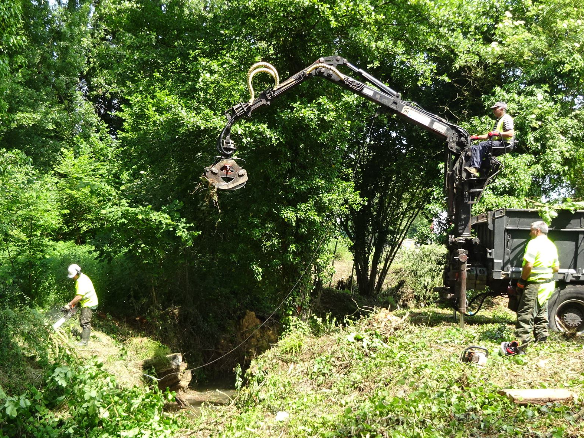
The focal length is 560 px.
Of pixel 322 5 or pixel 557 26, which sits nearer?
pixel 322 5

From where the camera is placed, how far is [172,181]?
1211cm

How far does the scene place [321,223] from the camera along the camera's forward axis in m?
11.4

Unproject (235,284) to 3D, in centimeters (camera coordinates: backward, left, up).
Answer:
(-1286, 132, -152)

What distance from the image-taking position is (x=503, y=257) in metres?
9.76

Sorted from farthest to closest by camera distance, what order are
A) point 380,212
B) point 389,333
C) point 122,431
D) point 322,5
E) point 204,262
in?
point 380,212
point 204,262
point 322,5
point 389,333
point 122,431

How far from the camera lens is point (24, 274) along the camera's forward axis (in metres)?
11.4

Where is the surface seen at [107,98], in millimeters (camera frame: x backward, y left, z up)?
(-26353, 8709, 5687)

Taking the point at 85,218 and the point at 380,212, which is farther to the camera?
the point at 380,212

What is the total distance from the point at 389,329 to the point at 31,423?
557 centimetres

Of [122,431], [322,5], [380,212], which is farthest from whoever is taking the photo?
[380,212]

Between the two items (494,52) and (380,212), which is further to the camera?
(380,212)

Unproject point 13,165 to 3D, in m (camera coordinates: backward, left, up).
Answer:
(-11.88, 6.01, 1.15)

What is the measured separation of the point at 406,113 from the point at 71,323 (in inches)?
288

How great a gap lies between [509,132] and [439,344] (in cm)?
359

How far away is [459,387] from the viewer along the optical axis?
20.9 ft

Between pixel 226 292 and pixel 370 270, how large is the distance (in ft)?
19.4

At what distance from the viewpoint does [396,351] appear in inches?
316

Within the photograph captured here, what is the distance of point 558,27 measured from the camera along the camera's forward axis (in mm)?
13144

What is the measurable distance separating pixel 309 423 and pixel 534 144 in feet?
30.2

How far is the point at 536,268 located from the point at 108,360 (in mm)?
7221

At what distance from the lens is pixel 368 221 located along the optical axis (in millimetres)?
16449

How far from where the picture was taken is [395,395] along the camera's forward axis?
20.8 feet
